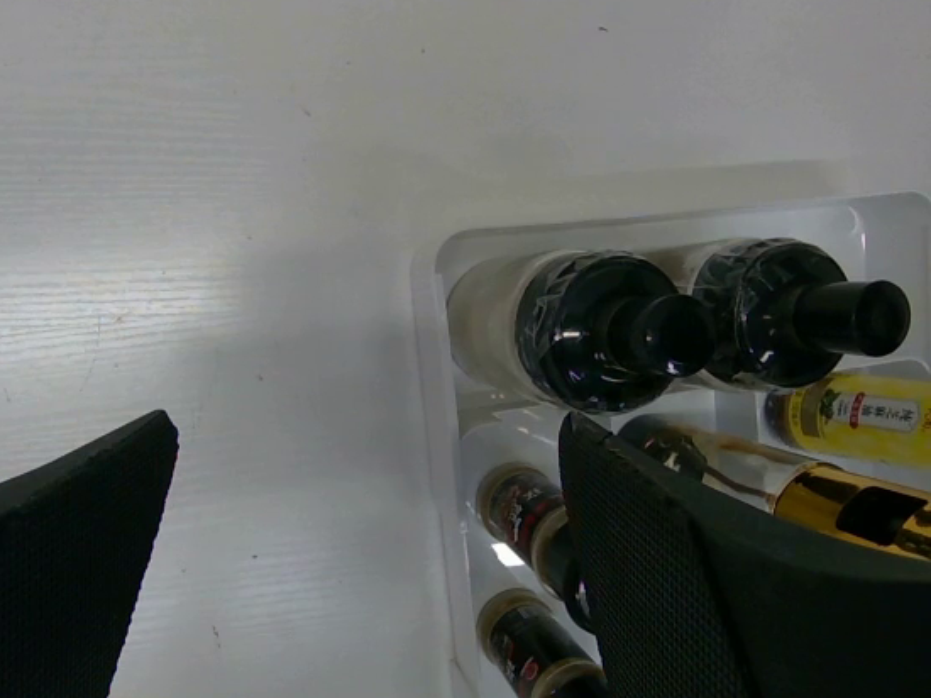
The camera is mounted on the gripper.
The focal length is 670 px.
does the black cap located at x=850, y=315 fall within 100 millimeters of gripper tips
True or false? False
